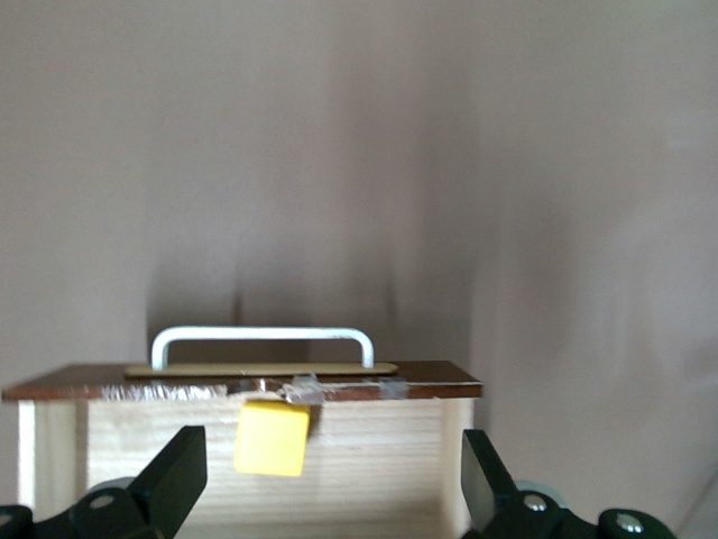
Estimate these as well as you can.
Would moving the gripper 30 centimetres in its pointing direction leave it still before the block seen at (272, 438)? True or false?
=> False.
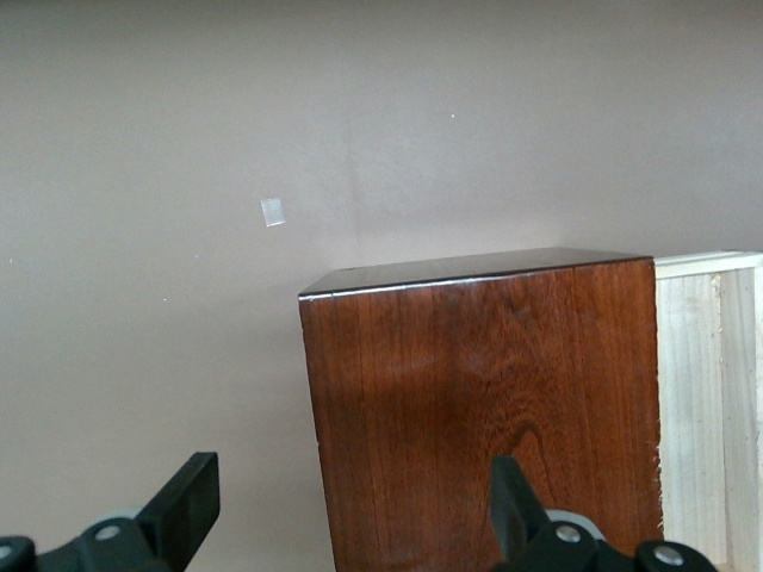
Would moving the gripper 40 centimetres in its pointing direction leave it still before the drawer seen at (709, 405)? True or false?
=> False.
